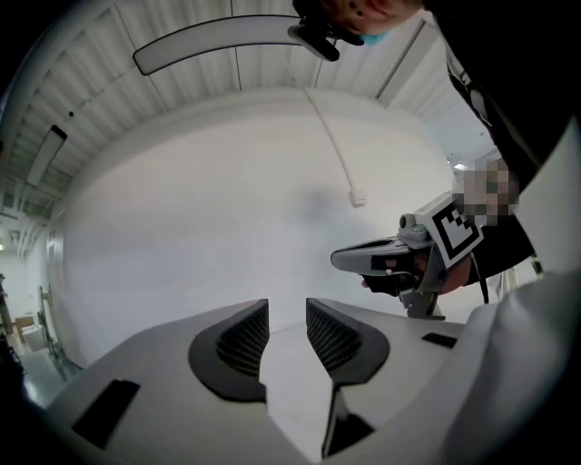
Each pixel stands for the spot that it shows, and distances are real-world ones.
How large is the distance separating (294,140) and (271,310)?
0.950 metres

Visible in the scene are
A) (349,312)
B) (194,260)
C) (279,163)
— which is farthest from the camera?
(279,163)

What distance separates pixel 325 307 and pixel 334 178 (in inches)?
30.36

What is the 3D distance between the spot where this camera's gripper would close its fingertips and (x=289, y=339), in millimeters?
552

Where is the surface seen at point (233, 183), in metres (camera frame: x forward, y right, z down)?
(0.666, -0.287, -0.257)

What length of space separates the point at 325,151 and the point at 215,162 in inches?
25.70

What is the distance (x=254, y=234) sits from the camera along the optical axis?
63.8 centimetres

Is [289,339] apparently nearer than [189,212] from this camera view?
Yes

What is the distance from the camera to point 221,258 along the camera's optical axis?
1.979ft

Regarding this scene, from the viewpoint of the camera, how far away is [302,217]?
675 mm

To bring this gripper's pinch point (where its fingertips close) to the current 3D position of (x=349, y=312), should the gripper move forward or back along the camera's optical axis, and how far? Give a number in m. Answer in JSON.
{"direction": "back", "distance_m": 0.027}

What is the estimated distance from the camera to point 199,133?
0.695 metres

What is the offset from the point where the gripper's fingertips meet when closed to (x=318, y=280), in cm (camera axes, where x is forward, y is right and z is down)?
(52.5, 13.4, 17.8)

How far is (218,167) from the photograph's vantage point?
0.671 meters

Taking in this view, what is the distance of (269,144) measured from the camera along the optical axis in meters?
0.726

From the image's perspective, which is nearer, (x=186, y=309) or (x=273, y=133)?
(x=186, y=309)

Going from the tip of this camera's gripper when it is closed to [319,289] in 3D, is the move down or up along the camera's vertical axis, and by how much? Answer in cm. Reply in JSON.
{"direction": "down", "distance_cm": 22.3}

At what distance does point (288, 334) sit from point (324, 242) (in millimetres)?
468

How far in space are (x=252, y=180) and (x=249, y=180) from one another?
0.75 inches

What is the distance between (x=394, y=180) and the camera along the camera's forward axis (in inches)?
31.35

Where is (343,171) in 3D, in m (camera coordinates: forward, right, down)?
(0.749, 0.327, -0.365)

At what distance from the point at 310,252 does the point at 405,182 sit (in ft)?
2.997

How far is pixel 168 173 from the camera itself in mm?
633

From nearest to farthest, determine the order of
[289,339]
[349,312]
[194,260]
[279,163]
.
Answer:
[349,312], [289,339], [194,260], [279,163]

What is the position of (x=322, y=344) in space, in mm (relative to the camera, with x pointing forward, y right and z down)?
(86, 26, 86)

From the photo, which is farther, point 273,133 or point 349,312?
point 273,133

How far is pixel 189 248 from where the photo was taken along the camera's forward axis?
0.591 meters
